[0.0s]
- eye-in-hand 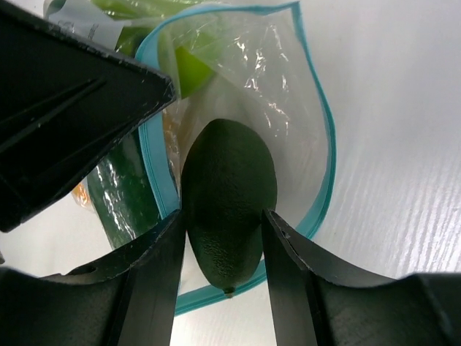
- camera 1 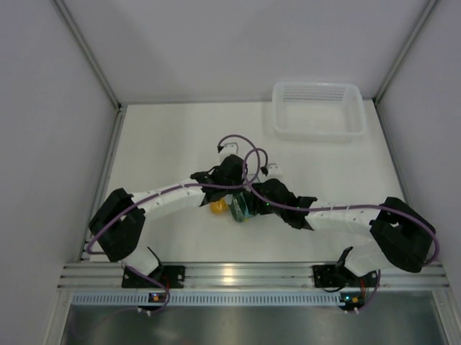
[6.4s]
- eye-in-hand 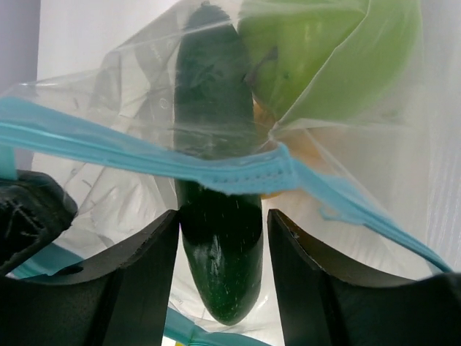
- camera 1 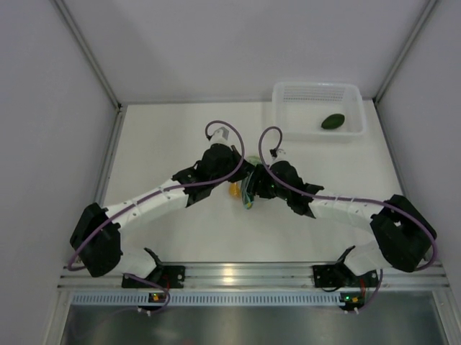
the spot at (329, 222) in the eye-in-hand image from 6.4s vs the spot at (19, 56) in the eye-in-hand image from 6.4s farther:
spot at (19, 56) in the eye-in-hand image from 6.4s
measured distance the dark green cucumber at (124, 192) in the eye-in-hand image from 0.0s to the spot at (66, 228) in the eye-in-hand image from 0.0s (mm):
173
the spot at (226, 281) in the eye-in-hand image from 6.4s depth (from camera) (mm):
134
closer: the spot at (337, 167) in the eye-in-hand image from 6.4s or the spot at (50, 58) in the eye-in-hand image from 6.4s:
spot at (337, 167) in the eye-in-hand image from 6.4s
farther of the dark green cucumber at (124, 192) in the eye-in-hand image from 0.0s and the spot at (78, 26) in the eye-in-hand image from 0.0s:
dark green cucumber at (124, 192) in the eye-in-hand image from 0.0s
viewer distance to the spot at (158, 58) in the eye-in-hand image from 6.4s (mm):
309
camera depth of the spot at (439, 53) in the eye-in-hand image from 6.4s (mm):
163
